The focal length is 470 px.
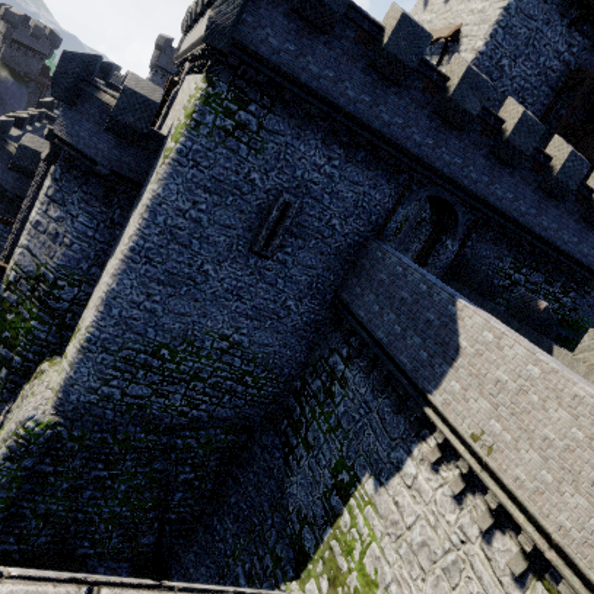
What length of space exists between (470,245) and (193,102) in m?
12.4

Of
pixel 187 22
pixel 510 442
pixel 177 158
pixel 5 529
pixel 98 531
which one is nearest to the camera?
pixel 510 442

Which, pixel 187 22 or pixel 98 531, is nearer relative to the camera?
pixel 98 531

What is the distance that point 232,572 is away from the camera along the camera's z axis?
17509 mm

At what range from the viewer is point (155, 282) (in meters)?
16.2

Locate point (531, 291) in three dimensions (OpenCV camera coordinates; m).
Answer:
(10.88, -0.35, 21.49)

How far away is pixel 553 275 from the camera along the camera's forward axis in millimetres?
21287

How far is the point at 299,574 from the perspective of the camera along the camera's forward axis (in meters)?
15.3

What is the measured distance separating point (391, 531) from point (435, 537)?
1504mm

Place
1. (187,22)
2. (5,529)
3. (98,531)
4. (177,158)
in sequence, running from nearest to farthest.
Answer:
(177,158) < (5,529) < (98,531) < (187,22)

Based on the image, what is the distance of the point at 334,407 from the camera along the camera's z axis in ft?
54.7

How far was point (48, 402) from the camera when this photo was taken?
17498 mm

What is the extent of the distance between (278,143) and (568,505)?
1244cm

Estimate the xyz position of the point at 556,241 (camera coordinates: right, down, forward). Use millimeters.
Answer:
(11338, -2491, 20059)

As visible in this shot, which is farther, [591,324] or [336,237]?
[591,324]

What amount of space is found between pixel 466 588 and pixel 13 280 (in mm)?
19941

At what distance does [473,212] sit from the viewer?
61.5 feet

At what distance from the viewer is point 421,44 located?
14304 mm

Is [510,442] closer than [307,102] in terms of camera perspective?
Yes

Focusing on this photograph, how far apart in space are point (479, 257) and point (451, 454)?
413 inches

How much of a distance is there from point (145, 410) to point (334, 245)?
951cm

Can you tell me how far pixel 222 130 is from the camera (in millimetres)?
14676

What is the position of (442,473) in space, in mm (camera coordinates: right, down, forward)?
(3618, 4312, 11929)
